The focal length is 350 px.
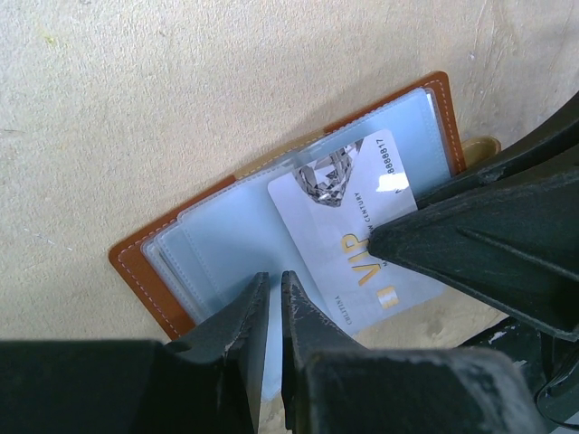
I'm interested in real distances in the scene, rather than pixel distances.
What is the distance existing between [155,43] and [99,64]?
20 millimetres

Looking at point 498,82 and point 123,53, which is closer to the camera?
point 123,53

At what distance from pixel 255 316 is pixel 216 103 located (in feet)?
0.284

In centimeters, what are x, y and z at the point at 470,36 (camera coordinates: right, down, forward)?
(9.2, -9.5, 18.1)

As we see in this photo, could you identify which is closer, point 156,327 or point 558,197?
point 558,197

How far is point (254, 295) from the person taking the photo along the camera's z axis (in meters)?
0.112

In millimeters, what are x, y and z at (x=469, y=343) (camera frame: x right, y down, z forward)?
(119, 84, 237)

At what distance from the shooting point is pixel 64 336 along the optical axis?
135mm

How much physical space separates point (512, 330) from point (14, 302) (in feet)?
0.950

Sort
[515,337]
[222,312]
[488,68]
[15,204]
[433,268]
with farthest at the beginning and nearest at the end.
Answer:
[515,337], [488,68], [433,268], [15,204], [222,312]

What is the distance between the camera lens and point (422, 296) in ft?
0.557

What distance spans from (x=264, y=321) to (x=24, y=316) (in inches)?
3.49

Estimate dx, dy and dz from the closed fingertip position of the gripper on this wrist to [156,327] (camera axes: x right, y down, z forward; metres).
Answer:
(-0.050, 0.021, 0.001)

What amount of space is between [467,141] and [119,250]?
0.184 meters

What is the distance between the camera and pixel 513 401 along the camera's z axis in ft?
0.097

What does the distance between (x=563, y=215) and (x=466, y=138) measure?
8.5cm

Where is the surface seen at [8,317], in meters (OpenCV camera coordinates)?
(-0.104, 0.035, 0.126)

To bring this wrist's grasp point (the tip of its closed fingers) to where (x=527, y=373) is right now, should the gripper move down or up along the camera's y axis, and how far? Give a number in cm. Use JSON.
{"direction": "down", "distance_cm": 9.3}

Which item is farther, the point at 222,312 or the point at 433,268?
the point at 433,268

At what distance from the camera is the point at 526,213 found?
12.6cm

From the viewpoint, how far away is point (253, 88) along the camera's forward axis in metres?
0.143

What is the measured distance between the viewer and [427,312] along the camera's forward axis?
0.702 ft

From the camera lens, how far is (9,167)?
11.7 centimetres

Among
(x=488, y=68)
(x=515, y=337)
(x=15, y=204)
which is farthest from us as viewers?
(x=515, y=337)

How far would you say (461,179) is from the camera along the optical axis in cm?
14.5

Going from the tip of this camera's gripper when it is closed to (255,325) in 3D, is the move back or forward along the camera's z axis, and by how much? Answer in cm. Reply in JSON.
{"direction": "back", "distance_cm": 5.4}

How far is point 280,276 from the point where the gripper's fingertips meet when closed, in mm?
6
